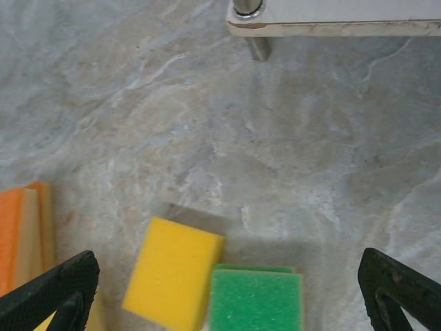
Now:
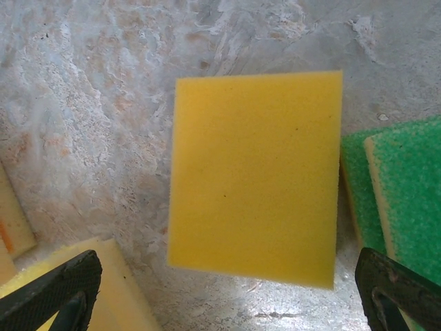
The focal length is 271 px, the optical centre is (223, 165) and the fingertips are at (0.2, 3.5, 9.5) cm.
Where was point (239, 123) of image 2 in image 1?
[172, 246]
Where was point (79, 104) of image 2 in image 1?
[106, 204]
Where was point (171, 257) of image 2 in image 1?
[124, 304]
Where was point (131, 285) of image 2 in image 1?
[101, 316]
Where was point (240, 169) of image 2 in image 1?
[166, 268]
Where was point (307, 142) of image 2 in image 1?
[196, 263]
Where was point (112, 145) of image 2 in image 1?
[115, 233]
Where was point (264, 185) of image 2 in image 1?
[173, 279]
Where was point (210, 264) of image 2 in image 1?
[141, 311]
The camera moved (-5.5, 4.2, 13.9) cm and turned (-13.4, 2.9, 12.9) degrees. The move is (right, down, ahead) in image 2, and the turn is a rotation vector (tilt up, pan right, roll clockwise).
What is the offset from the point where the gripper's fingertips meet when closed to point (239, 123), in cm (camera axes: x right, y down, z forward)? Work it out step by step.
Same point in image 1: (172, 246)
Lens distortion: small
With the camera's turn undone = (172, 246) rotated by (13.4, -2.9, -12.9) degrees = (172, 192)
Parallax in y = 192 - 123 = 69 px
Pixels from centre = 192 - 165 = 27 px
Depth = (focal length * move down - pixels from centre * move ahead) / parallax = (271 * 4.2 - 27 * 13.9) / 69 = (1138.2 - 375.3) / 69 = 762.9 / 69 = 11.1 cm
Right of the camera = (x - centre x) * depth / focal length = (239 - 223) * 11.1 / 271 = 0.7 cm
Down from the camera = (y - centre y) * depth / focal length = (123 - 165) * 11.1 / 271 = -1.7 cm
Offset = (right, down, depth) - fingertips = (0.7, -1.7, 11.1) - (0.2, 3.5, 9.5) = (0.5, -5.2, 1.6) cm
Between the fingers? no
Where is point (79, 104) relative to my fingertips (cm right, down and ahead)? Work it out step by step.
Same point in image 1: (106, 204)
Lens distortion: small
With the camera's turn undone = (106, 204) rotated by (13.4, -2.9, -12.9) degrees = (96, 168)
Parallax in y = 168 - 104 = 64 px
Pixels from centre = 168 - 165 = 3 px
Depth = (focal length * move down - pixels from centre * move ahead) / parallax = (271 * 4.2 - 3 * 13.9) / 64 = (1138.2 - 41.7) / 64 = 1096.5 / 64 = 17.1 cm
Right of the camera = (x - centre x) * depth / focal length = (79 - 223) * 17.1 / 271 = -9.1 cm
Down from the camera = (y - centre y) * depth / focal length = (104 - 165) * 17.1 / 271 = -3.8 cm
Offset = (right, down, depth) - fingertips = (-9.1, -3.8, 17.1) - (0.2, 3.5, 9.5) = (-9.3, -7.3, 7.6) cm
Between the fingers? no
